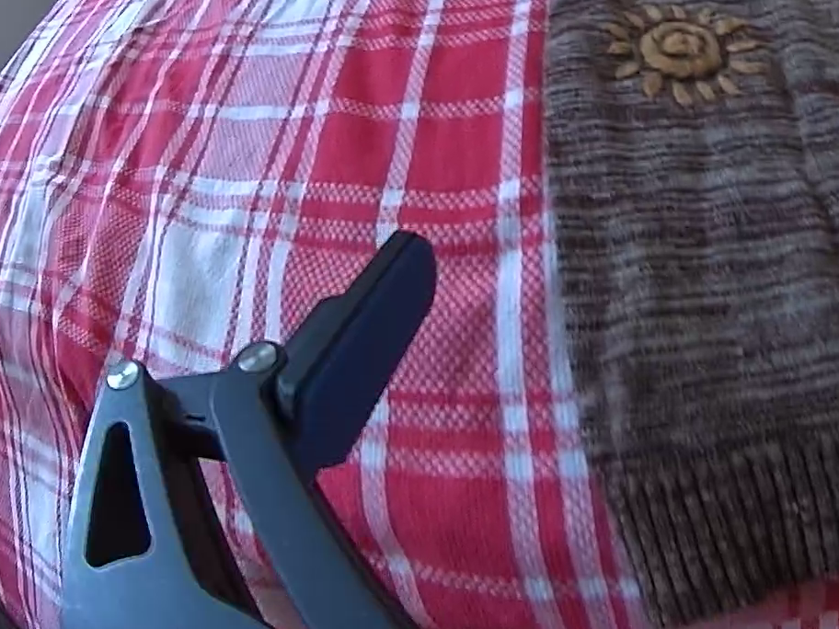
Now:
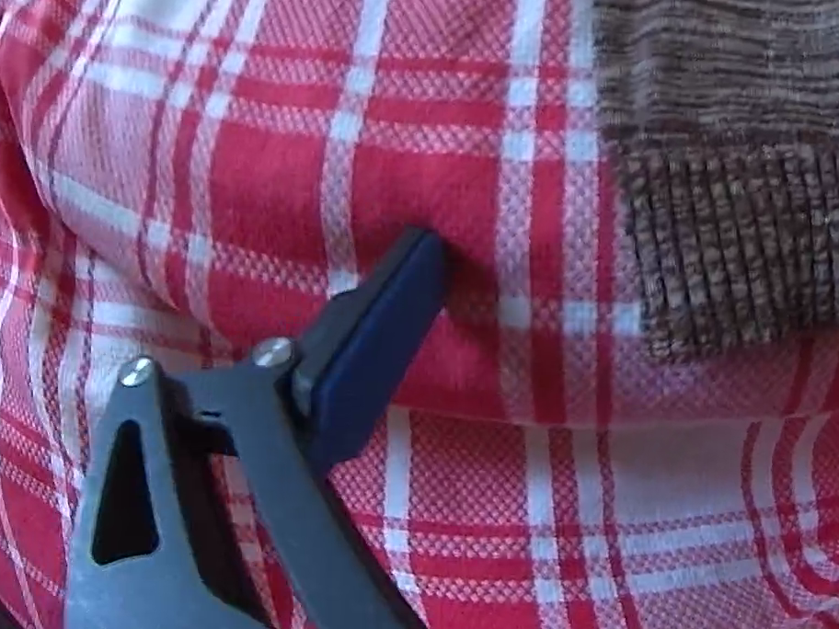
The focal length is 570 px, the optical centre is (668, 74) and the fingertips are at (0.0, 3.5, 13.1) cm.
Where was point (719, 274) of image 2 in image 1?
[697, 567]
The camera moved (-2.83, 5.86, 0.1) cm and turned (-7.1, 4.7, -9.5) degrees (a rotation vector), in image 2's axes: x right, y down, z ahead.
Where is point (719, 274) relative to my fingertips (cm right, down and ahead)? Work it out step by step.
In image 1: (697, 567)
Lens distortion: too large to triangulate
Estimated depth ≈ 10.2 cm
Right of the camera = (x - centre x) · depth / focal length = (719 - 668) · 10.2 / 570 = 0.9 cm
Down from the camera = (y - centre y) · depth / focal length = (274 - 74) · 10.2 / 570 = 3.6 cm
Offset = (right, down, depth) - fingertips = (0.9, 3.6, 10.2) - (0.0, 3.5, 13.1) = (0.9, 0.1, -2.9) cm
Would the fingertips close on that exact spot? maybe
